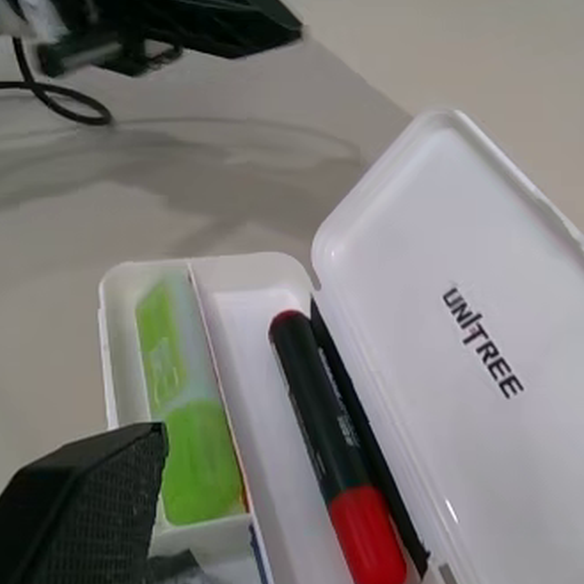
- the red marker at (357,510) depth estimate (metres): 0.22
